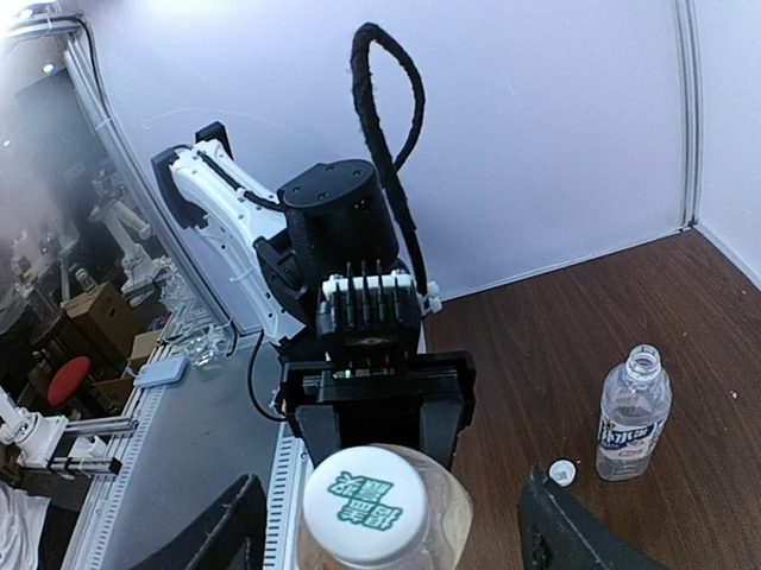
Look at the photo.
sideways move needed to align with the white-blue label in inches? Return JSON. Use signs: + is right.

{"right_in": 8.6}

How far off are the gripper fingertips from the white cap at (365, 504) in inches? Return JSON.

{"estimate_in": 0.5}

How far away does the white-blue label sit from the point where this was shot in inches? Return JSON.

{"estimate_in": 12.4}

